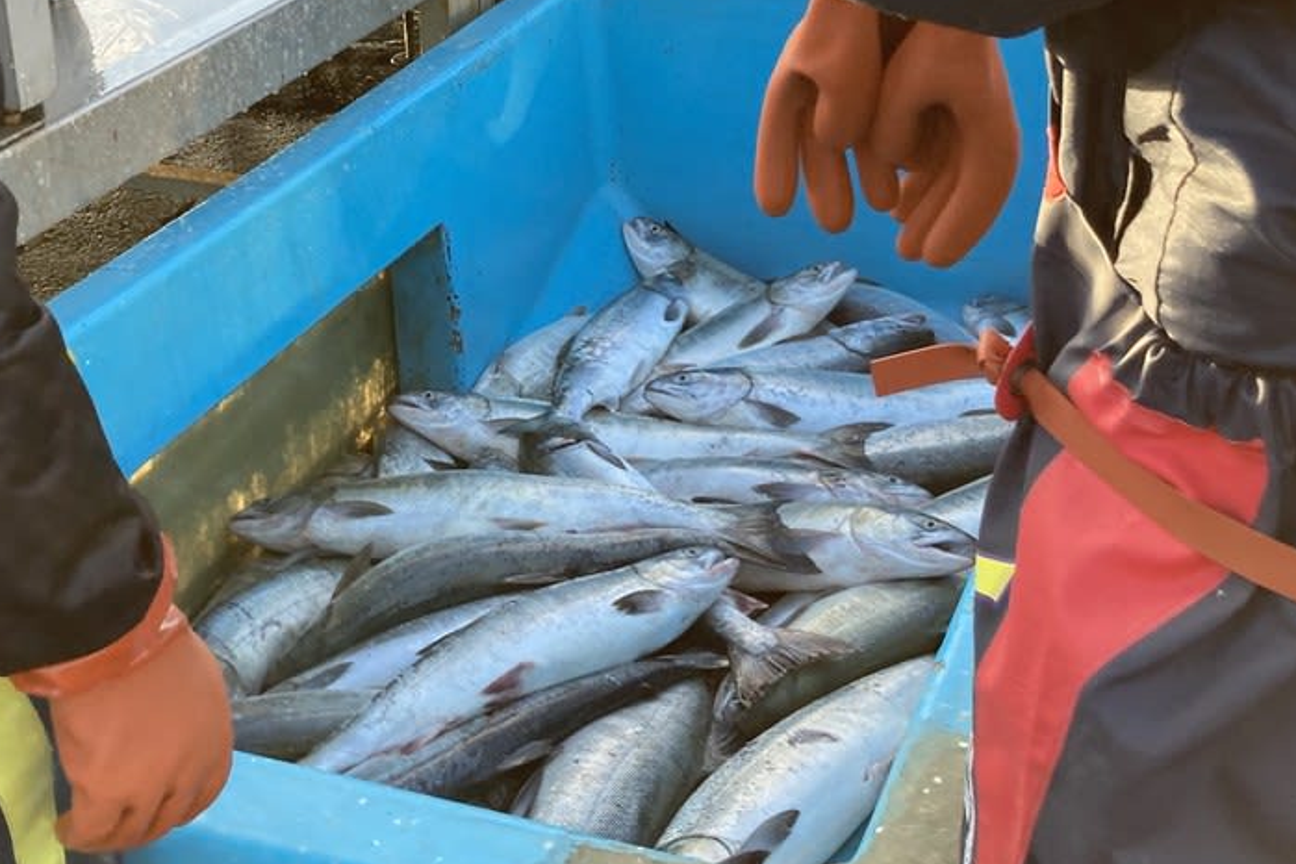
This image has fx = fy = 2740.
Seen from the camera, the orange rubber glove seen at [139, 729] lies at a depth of 155 cm.
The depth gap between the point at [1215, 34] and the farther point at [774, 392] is 148 cm.
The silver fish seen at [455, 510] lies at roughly 252 cm from the camera.
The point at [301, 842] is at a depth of 169 cm.
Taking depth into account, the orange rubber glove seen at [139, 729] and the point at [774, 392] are 136 cm apart.
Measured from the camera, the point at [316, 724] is 220 cm away.
